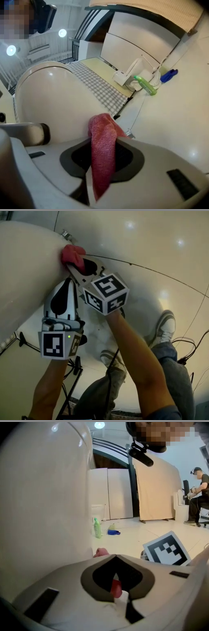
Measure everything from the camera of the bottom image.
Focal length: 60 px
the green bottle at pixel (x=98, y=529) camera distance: 64.5 centimeters
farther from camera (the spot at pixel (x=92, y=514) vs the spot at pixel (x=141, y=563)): The spot at pixel (x=92, y=514)
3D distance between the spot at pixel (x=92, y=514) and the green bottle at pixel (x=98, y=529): 71.3 centimeters
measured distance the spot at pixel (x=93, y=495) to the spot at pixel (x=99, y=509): 71.4 centimeters
